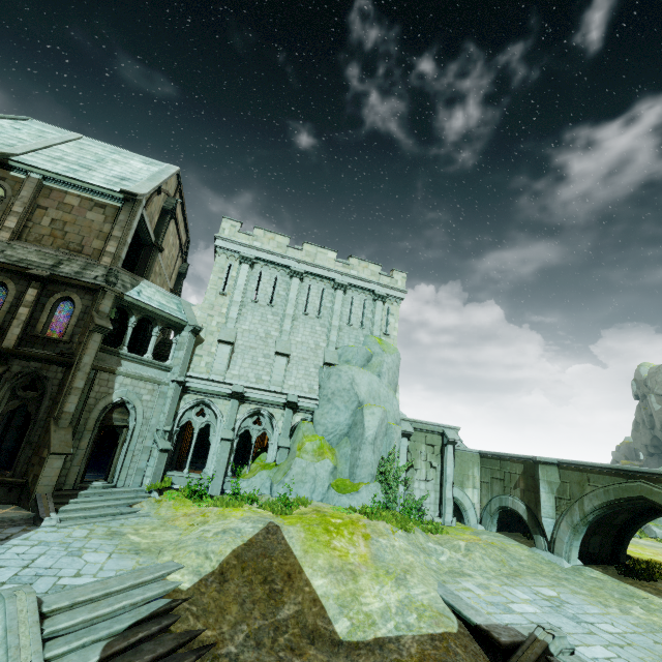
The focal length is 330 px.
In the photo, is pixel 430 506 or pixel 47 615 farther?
pixel 430 506

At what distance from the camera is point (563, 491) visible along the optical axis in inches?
687

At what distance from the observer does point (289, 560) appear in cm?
1112

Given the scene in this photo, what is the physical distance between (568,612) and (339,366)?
13.9 metres

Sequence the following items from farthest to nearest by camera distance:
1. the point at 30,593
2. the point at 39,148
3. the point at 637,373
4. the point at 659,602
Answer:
the point at 637,373 > the point at 39,148 > the point at 659,602 > the point at 30,593

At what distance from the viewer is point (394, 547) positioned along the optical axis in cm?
1311

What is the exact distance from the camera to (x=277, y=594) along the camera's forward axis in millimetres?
9859

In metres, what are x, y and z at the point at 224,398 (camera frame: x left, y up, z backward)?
(6.08, -3.89, -18.98)

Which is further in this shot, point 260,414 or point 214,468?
point 260,414

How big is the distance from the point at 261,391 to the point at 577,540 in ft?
59.1

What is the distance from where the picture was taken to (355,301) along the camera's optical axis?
23750mm

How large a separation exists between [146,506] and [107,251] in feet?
40.6

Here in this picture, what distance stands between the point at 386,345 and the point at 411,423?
211 inches

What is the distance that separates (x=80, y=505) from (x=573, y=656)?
54.8ft

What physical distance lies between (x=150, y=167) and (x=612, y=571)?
114 feet

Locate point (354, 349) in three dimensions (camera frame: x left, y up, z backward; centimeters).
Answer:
(-152, -118, -2161)

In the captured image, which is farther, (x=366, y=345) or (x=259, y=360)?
(x=366, y=345)

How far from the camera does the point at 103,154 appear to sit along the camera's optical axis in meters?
20.9

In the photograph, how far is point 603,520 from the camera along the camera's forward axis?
55.6 ft

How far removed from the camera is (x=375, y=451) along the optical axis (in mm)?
18188

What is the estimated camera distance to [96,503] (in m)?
13.6

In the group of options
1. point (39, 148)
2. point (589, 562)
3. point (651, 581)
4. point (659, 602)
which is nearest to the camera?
point (659, 602)

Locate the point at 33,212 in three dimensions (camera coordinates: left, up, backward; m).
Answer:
(14.57, 5.80, -16.22)
